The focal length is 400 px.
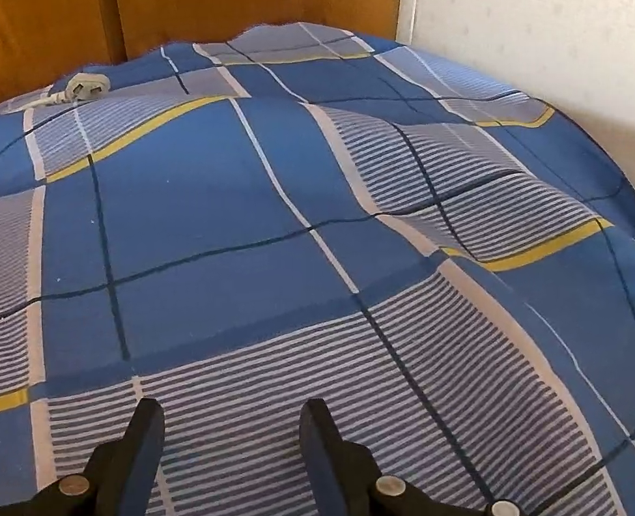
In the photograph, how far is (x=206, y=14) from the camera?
390 millimetres

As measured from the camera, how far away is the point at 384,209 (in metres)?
0.21

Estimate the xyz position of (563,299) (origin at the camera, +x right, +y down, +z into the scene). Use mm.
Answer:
(126, 16, 175)

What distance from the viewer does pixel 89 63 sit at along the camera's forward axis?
1.175 feet

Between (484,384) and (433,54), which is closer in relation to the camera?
(484,384)

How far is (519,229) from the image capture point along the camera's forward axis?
201 millimetres

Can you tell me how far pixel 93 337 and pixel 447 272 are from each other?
14.6 cm

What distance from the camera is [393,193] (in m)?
0.21

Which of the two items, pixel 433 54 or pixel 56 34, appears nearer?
pixel 56 34

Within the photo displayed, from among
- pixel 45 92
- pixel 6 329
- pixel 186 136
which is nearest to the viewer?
pixel 6 329

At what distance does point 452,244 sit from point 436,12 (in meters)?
0.43

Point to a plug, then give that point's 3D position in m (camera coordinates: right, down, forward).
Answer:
(86,88), at (-0.179, -0.146, 0.268)

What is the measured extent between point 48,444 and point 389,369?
0.407 ft

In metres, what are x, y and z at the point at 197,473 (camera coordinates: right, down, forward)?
(-0.034, 0.065, 0.105)

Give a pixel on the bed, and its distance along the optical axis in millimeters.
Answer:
(303, 236), 188 millimeters

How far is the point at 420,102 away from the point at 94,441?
0.34 m

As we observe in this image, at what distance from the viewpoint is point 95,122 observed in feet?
0.71

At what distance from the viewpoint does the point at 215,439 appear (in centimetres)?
11.4

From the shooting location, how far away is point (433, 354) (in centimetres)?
14.4
